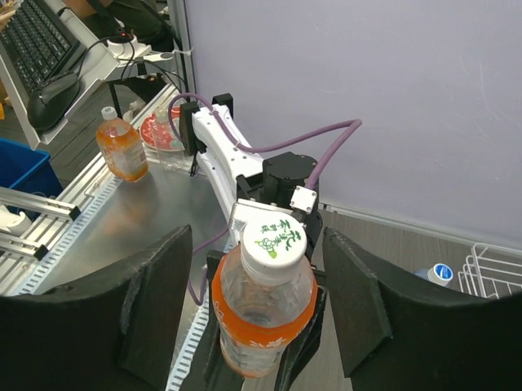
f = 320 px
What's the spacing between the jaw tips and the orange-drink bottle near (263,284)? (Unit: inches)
Distance is 1.0 inches.
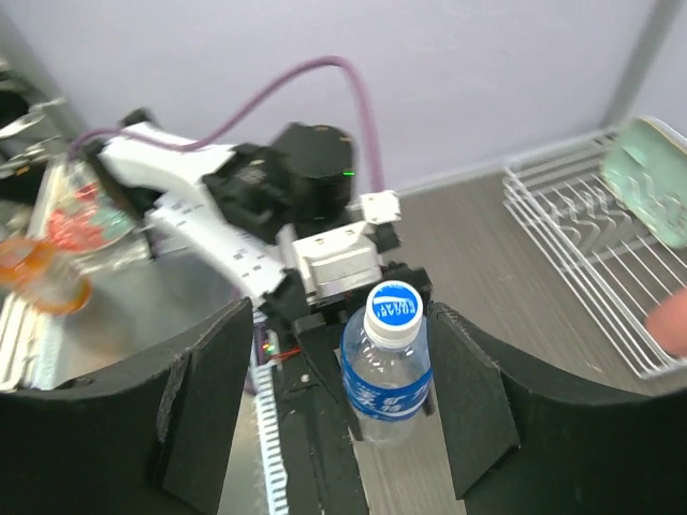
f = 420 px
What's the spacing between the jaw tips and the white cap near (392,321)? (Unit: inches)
Distance is 2.7 inches.
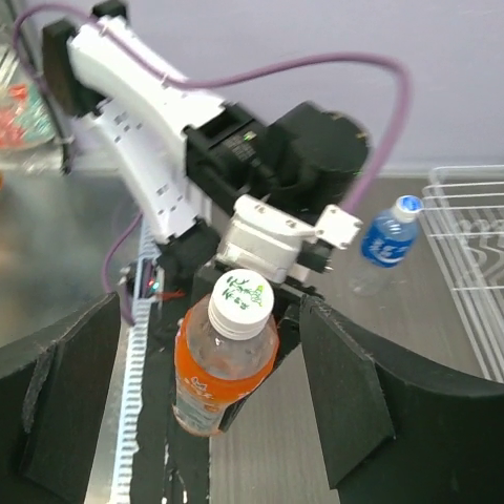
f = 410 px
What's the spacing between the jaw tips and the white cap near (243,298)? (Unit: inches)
Distance is 1.7 inches.
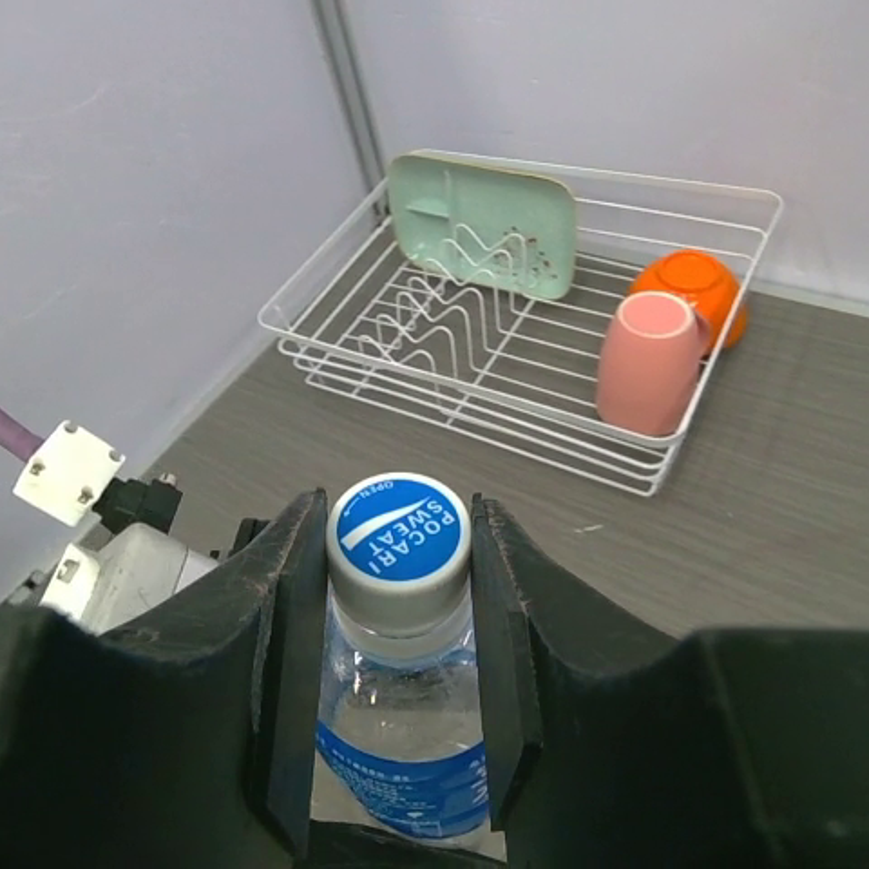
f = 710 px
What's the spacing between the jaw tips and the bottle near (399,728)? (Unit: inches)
Distance is 2.1 inches.
